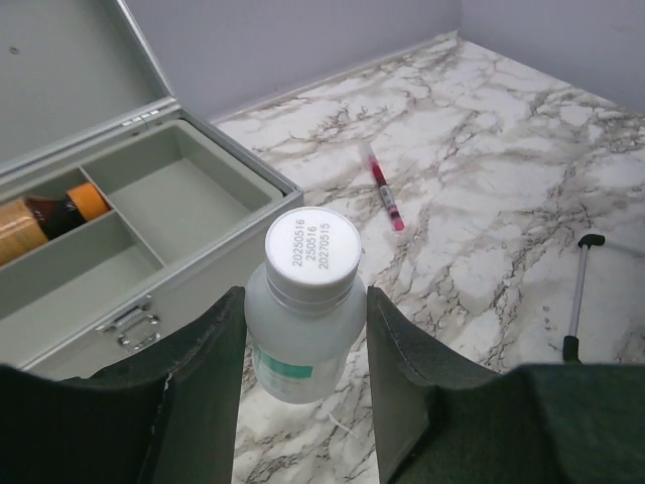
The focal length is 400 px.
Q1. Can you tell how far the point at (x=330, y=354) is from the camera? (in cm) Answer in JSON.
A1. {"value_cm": 13.2}

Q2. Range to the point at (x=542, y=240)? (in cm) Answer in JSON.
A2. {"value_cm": 38.4}

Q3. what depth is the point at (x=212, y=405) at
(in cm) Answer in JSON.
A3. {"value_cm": 9.4}

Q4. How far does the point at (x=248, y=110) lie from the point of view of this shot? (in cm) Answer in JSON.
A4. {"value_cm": 55.0}

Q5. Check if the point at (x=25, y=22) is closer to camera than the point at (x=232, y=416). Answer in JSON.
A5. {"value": false}

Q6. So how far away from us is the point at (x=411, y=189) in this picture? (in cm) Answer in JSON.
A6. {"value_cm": 43.6}

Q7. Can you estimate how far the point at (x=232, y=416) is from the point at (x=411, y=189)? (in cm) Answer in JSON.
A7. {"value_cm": 36.1}

